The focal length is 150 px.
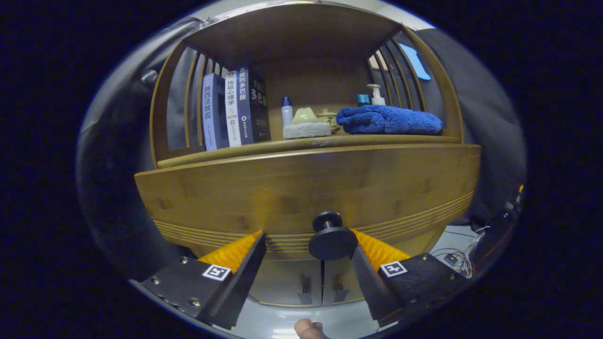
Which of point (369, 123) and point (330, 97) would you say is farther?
point (330, 97)

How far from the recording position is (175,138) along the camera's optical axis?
230mm

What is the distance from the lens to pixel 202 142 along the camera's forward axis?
319mm

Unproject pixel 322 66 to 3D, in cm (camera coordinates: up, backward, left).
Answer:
(46.3, -42.5, -6.7)

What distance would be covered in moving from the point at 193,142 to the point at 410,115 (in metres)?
0.438

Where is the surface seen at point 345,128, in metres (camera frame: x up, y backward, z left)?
(0.111, -0.297, -0.084)

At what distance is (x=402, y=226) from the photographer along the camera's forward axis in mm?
154

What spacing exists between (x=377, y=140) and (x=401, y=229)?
0.424 feet

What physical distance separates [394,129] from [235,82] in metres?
0.385

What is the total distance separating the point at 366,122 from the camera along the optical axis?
0.697ft

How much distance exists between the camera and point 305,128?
0.205m

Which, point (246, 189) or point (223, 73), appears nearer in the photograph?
point (246, 189)

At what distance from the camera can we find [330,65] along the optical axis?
42.3 centimetres

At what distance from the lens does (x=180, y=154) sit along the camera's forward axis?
237 millimetres

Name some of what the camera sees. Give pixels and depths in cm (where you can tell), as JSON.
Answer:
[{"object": "pump bottle", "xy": [376, 94], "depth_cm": 37.3}, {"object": "drawer", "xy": [306, 188]}, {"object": "sponge-like block", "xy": [306, 130], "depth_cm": 20.5}, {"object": "small bottle", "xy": [287, 110], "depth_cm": 38.5}, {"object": "folded blue towel", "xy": [389, 120], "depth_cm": 17.8}, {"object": "round dark knob", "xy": [331, 238]}]

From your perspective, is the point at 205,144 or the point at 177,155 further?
the point at 205,144

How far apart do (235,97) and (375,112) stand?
0.326m

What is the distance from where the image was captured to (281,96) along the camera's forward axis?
0.465m
